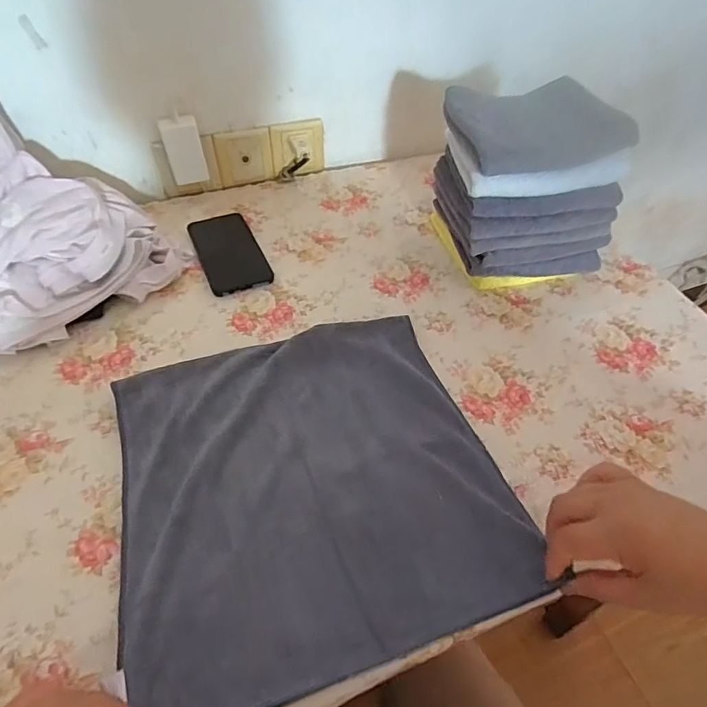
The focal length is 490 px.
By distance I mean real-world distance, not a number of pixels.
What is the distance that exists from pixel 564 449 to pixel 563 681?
2.565ft

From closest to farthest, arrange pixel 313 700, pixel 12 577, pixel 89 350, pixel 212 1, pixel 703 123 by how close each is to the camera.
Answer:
pixel 313 700
pixel 12 577
pixel 89 350
pixel 212 1
pixel 703 123

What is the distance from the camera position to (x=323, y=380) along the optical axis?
1.679ft

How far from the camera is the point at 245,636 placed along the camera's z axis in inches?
14.19

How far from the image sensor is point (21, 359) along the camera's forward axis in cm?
53.6

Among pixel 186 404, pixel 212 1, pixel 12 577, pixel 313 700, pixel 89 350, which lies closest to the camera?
pixel 313 700

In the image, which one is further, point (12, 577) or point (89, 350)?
point (89, 350)

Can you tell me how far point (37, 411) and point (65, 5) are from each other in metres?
0.48

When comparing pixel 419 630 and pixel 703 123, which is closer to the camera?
pixel 419 630

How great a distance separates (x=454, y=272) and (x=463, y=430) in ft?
0.83

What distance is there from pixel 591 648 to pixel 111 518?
1010 millimetres

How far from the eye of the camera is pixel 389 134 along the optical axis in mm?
824

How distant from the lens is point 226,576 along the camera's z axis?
1.272 ft

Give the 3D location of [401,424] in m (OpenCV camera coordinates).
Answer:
(0.047, 0.070, 0.478)

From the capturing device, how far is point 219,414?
484 millimetres

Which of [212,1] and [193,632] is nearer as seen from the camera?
[193,632]

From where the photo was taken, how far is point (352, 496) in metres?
0.43

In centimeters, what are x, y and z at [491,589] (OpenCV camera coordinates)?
(10.7, 18.3, 37.6)

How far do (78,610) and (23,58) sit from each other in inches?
24.52

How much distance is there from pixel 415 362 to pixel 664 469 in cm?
26.2

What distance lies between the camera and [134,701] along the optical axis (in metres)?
0.33

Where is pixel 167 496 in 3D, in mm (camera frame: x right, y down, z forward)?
(-161, 124, 428)

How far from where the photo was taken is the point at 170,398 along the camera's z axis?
49.8cm
